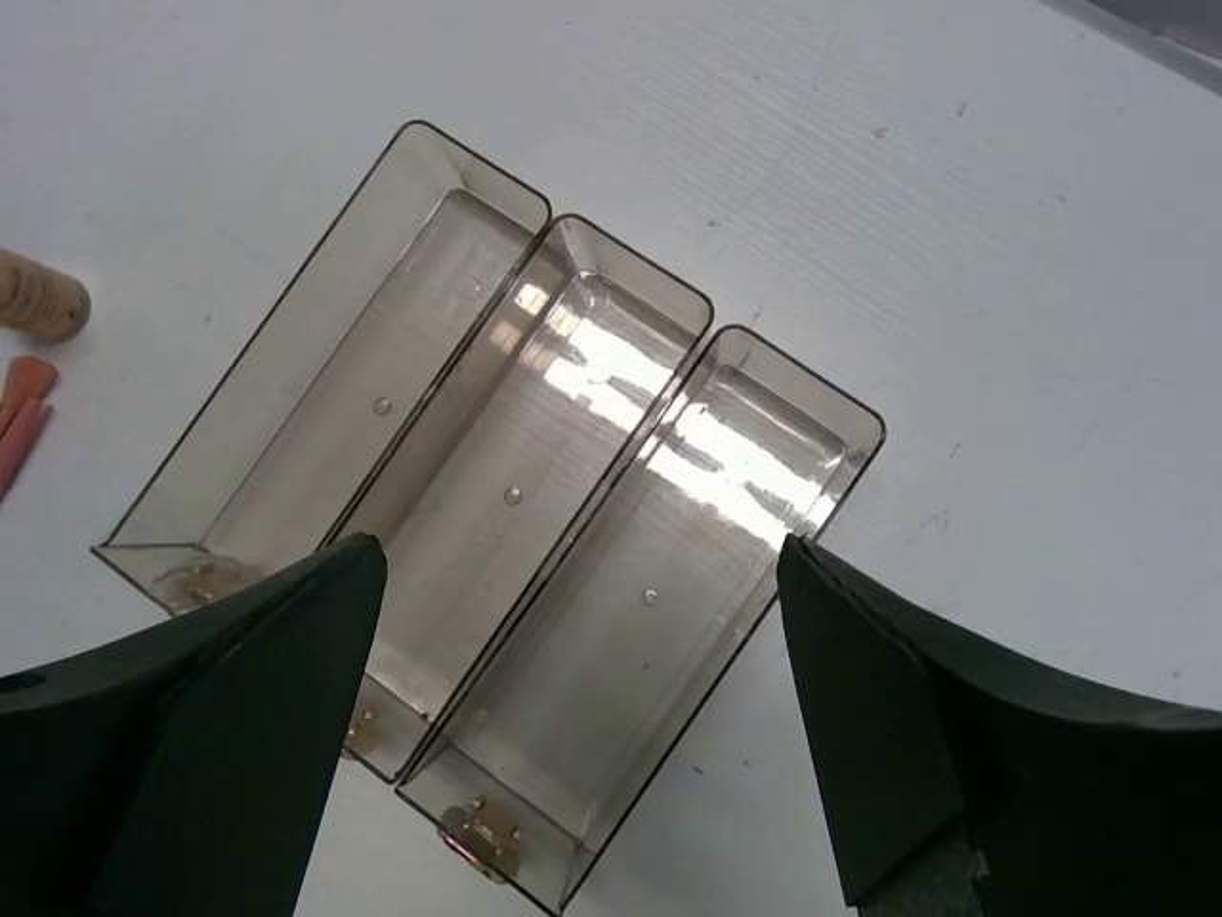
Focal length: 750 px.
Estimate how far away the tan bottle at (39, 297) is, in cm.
37.5
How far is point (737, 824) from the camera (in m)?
0.335
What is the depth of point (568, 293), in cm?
36.5
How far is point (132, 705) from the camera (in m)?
0.072
